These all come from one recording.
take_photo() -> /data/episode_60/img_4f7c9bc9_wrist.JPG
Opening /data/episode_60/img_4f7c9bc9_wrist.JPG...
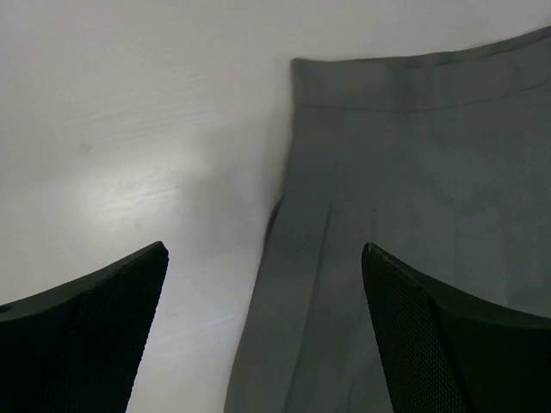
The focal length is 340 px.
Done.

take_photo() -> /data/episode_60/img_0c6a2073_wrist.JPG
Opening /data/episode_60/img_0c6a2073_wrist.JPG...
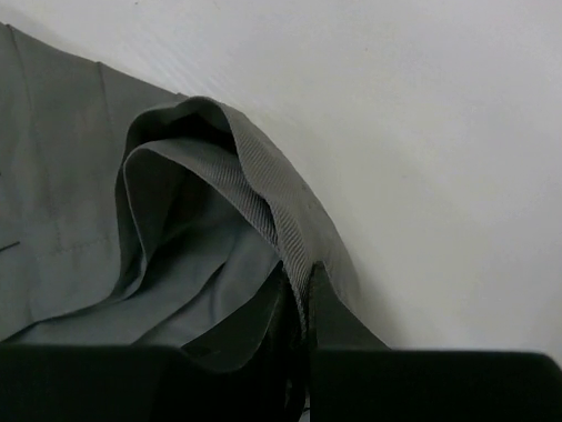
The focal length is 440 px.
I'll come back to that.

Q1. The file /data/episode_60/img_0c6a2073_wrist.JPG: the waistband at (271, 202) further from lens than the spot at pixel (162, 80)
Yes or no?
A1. No.

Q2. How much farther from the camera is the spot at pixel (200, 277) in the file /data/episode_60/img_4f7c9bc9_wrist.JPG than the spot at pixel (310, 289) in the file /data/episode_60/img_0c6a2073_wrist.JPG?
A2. 19.8 centimetres.

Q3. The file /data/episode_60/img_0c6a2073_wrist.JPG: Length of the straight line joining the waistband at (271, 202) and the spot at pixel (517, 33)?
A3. 31.9 centimetres.

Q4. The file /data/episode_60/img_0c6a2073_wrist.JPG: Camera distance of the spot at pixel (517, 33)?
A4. 34.4 centimetres.

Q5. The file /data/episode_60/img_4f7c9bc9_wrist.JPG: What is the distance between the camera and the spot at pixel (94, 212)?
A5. 29.0 centimetres.

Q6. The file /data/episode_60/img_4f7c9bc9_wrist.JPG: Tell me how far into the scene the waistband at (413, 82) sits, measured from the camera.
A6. 31.8 centimetres.

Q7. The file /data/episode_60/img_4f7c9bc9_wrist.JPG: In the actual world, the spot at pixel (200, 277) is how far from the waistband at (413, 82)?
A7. 27.2 centimetres.

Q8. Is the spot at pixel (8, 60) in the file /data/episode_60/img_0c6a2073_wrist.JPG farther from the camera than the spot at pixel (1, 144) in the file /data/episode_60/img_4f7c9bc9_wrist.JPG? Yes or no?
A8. Yes.

